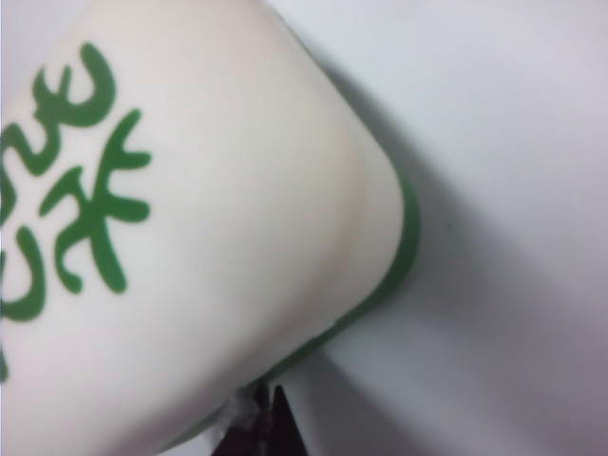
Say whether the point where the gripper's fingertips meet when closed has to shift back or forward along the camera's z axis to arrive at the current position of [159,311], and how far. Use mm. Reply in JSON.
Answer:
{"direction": "back", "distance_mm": 24}

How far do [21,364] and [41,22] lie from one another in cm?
16.8

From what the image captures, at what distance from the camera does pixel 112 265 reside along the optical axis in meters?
0.075

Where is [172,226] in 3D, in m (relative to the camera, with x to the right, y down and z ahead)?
(-0.023, 0.000, 0.072)

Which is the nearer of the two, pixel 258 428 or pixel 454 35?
pixel 258 428

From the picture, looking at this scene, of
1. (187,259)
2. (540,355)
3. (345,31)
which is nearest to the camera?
(187,259)

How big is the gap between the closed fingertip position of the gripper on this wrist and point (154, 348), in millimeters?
34

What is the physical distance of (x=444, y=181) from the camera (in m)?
0.119

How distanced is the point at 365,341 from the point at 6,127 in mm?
101

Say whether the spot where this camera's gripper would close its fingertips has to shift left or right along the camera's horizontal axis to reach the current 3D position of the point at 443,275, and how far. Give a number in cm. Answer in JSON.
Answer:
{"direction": "right", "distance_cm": 4.5}

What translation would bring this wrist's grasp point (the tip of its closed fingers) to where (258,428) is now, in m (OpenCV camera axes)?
(-0.001, 0.002, -0.011)

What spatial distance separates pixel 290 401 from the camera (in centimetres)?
13.1

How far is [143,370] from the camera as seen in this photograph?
2.89 inches

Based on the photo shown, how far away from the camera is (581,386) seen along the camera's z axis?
10.4 cm

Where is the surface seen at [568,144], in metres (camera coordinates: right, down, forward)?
(0.065, -0.020, 0.108)

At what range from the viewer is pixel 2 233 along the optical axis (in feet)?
0.277

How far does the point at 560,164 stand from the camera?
109 millimetres

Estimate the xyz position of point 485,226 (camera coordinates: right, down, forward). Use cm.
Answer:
(4.7, 0.0, 11.4)

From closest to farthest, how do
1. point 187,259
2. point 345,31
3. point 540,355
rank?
1. point 187,259
2. point 540,355
3. point 345,31

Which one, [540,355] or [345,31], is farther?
[345,31]

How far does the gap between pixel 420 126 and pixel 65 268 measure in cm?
9.5

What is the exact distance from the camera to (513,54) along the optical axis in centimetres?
11.5

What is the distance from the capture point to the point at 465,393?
0.372 ft

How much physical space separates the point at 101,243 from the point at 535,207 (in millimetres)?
100

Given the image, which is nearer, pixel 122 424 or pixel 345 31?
pixel 122 424

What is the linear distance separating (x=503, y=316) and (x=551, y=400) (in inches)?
0.87
